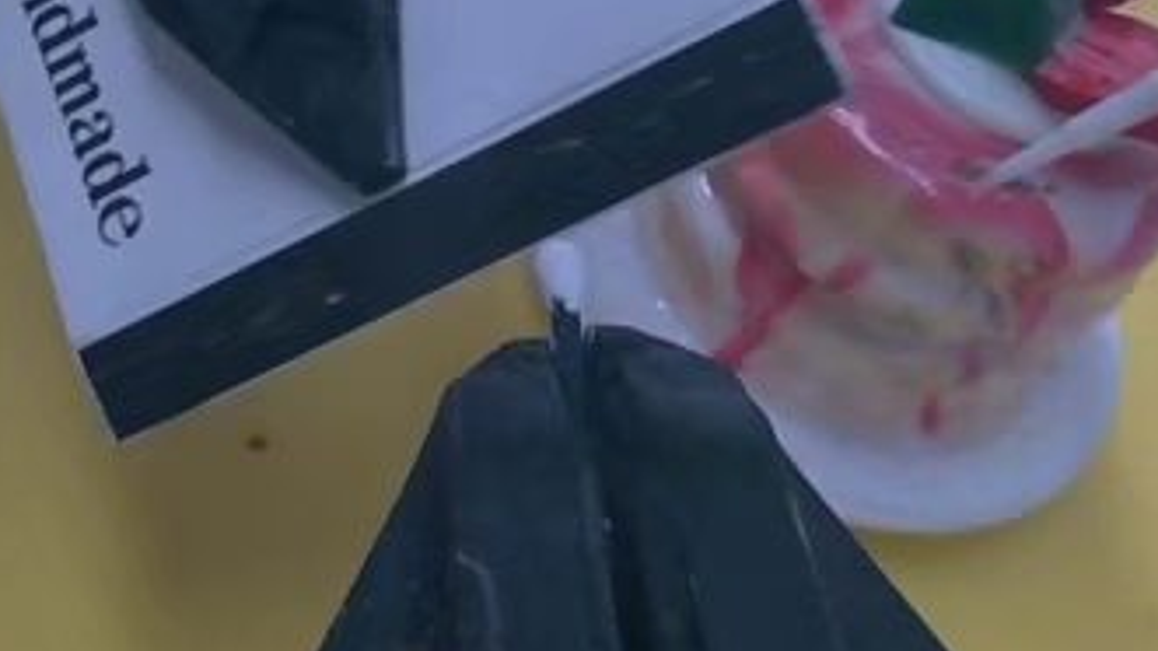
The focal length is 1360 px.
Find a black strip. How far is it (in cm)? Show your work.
Location: (753, 78)
Endpoints: (100, 397), (819, 44)
Span in pixels = sqrt((819 - 100)**2 + (397 - 44)**2) = 801 px
Physical span ~ 7.5 cm
Depth = focal length * physical span / span in pixels = 1360 * 7.5 / 801 = 12.7 cm
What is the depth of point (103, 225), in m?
0.13
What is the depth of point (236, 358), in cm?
13.0
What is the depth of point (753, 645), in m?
0.07
